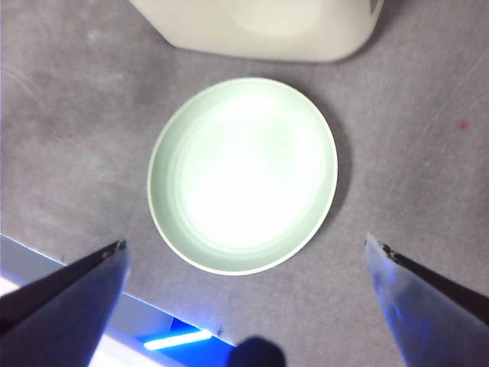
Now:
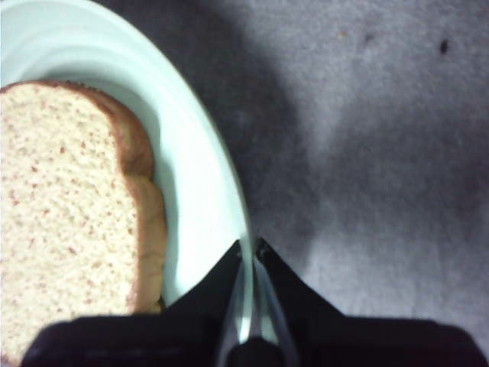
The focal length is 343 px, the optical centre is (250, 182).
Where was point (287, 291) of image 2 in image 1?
on the gripper
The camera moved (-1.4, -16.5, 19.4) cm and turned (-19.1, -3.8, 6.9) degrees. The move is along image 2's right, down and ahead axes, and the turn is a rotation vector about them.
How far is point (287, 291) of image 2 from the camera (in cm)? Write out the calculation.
Same point in image 1: it moves with the camera, so can't triangulate
Estimated depth ≈ 9.1 cm
